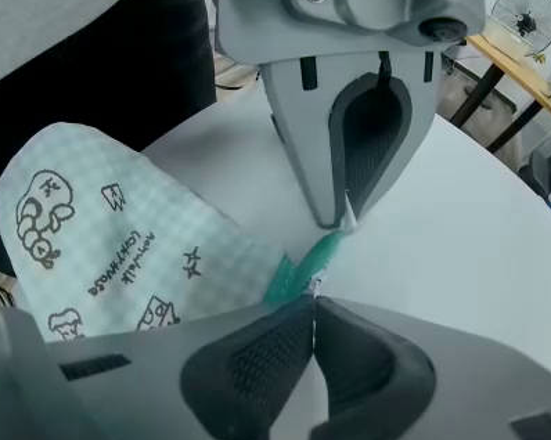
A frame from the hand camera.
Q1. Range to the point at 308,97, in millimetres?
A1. 87 mm

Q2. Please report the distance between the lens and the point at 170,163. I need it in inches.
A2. 6.5 in

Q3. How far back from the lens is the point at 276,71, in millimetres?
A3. 76 mm

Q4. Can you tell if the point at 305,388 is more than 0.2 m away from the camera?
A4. No

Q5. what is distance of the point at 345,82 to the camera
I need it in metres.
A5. 0.083 m

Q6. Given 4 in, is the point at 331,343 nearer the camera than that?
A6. Yes

